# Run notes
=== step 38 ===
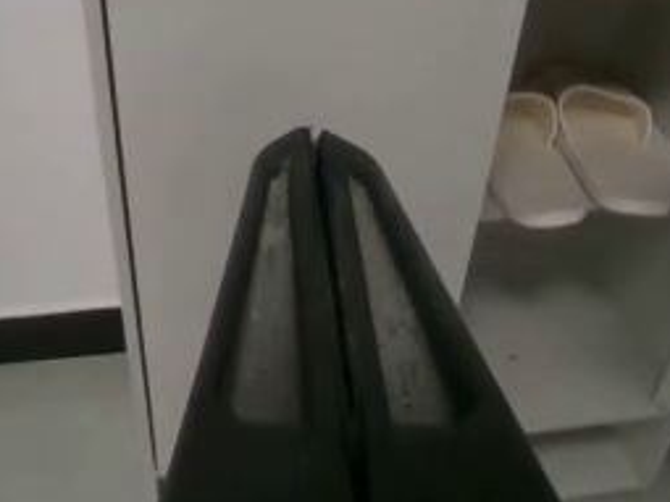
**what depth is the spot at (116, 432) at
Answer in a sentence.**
From the lens, the spot at (116, 432) is about 93 centimetres away.

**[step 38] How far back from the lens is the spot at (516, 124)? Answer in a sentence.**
Relative to the camera, the spot at (516, 124) sits at a depth of 77 centimetres.

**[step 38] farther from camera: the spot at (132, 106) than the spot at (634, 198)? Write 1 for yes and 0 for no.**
0

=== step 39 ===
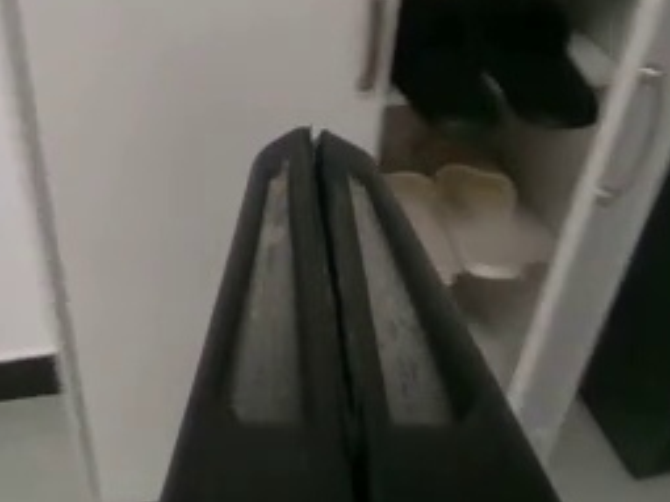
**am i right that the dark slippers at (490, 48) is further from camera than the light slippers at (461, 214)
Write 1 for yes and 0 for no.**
0

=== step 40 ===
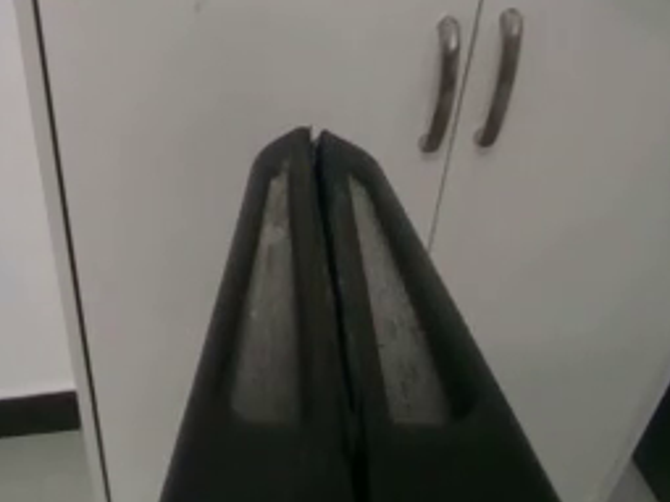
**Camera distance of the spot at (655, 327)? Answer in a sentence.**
Seen from the camera, the spot at (655, 327) lies at a depth of 79 centimetres.

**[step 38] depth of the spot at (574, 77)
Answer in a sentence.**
The distance between the lens and the spot at (574, 77) is 84 centimetres.

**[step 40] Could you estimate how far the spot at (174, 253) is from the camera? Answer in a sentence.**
The camera's distance to the spot at (174, 253) comes out to 57 centimetres.

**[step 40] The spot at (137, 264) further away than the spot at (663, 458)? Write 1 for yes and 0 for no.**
0

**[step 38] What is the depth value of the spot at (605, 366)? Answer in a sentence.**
In camera coordinates, the spot at (605, 366) has a depth of 88 centimetres.

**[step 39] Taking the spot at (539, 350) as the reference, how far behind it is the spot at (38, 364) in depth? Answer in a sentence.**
Relative to the camera, the spot at (38, 364) is deeper than the spot at (539, 350) by 19 centimetres.

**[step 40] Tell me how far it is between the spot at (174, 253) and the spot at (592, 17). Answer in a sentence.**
The spot at (174, 253) and the spot at (592, 17) are 31 centimetres apart.

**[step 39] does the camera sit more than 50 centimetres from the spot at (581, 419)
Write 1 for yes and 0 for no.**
1

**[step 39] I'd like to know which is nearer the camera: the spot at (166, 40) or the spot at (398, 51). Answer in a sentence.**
Comparing the spot at (166, 40) and the spot at (398, 51), the smaller distance from the camera belongs to the spot at (166, 40).

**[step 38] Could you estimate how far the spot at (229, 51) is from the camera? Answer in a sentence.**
Along the camera's viewing axis, the spot at (229, 51) is 49 centimetres out.

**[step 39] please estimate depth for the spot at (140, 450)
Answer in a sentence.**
The camera's distance to the spot at (140, 450) comes out to 81 centimetres.

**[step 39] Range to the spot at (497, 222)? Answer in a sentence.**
The range from the camera to the spot at (497, 222) is 90 centimetres.

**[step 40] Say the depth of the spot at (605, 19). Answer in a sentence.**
From where the picture was taken, the spot at (605, 19) is about 55 centimetres away.

